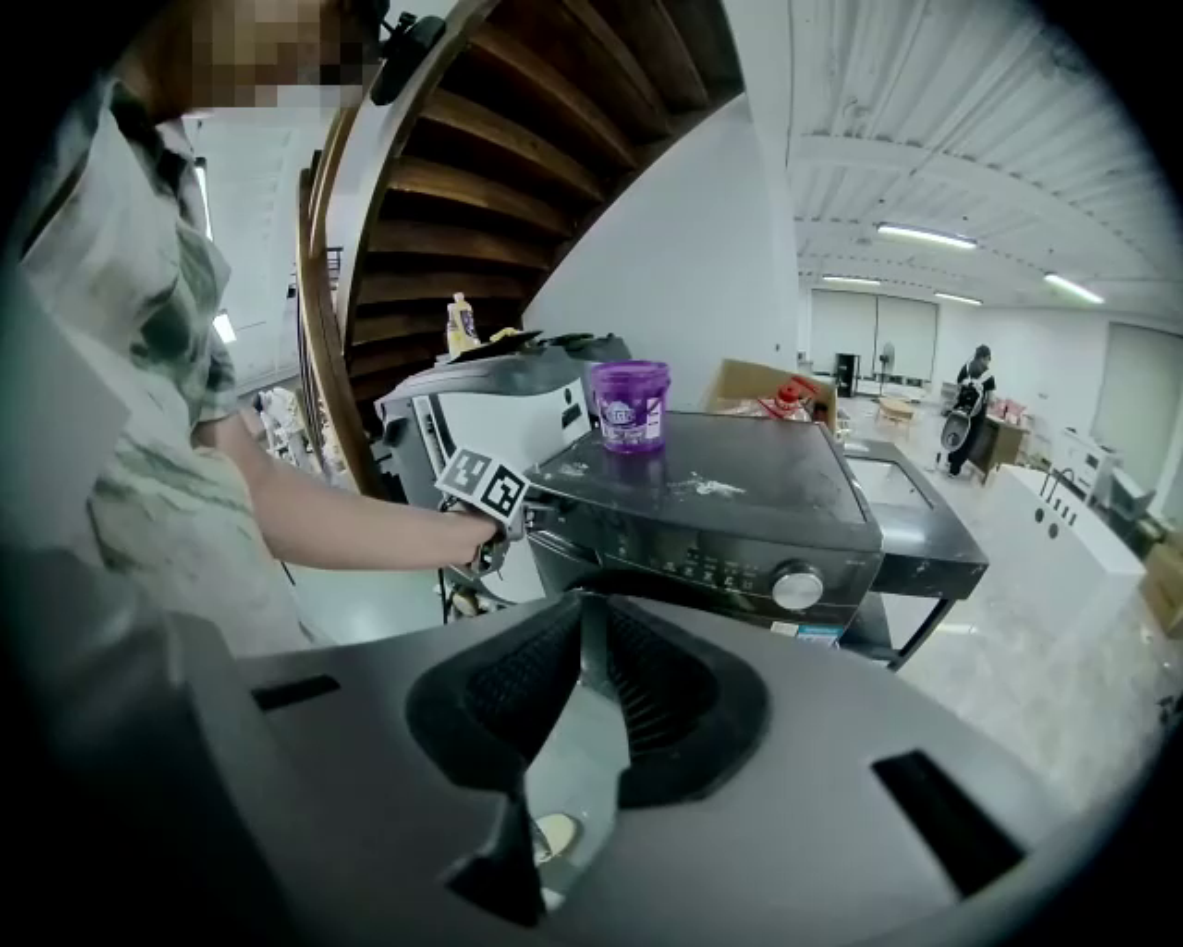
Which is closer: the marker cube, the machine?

The marker cube.

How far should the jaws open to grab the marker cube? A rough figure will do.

About 0.06 m.

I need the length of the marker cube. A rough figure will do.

About 0.10 m.

